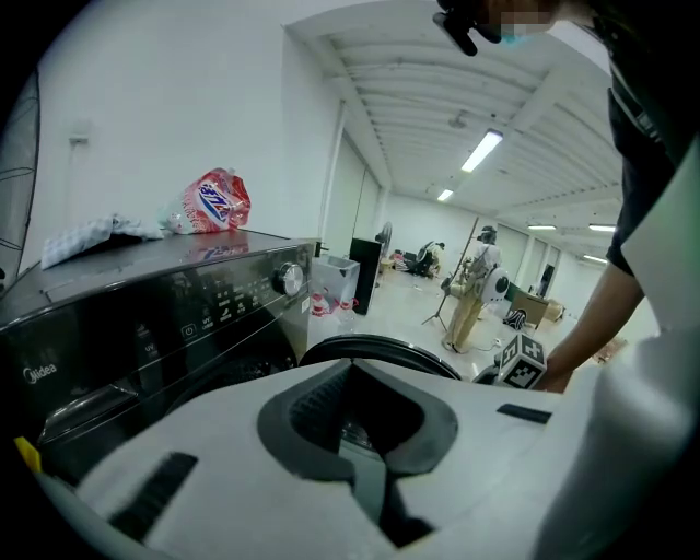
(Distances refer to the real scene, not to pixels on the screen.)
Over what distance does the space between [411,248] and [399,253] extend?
0.41m

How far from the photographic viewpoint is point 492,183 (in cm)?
255.6

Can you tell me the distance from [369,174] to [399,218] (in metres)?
1.95

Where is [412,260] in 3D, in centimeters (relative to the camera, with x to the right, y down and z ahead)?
(191.7, -54.4, 486.7)

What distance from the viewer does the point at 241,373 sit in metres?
0.23

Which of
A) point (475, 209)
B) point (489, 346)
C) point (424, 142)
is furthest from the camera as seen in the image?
point (475, 209)

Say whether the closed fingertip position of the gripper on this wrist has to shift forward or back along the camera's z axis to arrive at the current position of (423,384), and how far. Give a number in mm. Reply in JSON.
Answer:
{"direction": "back", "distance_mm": 38}

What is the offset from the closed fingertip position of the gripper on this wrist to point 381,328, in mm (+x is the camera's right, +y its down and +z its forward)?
(393, 601, 1969)

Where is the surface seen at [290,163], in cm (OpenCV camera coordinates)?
(-48.9, -94.1, 114.6)

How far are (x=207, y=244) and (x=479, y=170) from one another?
4.00 metres

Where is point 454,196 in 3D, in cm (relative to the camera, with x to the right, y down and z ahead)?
(312.4, -247.5, 418.2)

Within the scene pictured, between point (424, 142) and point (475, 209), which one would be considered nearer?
point (424, 142)

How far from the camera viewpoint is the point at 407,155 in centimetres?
287.4

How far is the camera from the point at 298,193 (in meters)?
1.36

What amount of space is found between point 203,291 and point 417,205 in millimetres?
5645

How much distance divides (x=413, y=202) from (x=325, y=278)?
15.076 ft

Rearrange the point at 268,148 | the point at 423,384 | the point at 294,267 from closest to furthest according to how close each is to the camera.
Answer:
the point at 423,384 < the point at 294,267 < the point at 268,148

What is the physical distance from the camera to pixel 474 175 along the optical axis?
8.626 ft

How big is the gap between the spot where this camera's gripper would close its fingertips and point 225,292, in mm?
199

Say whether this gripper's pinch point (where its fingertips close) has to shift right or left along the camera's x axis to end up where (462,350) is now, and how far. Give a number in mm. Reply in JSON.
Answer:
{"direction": "right", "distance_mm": 1414}

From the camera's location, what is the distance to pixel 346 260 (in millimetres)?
1889

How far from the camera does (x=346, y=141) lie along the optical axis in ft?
6.95

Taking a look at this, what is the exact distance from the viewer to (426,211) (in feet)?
15.46

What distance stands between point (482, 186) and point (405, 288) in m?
3.05

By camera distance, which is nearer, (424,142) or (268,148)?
(268,148)

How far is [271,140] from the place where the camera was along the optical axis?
89.6 centimetres

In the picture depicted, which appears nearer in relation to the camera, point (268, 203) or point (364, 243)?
point (268, 203)
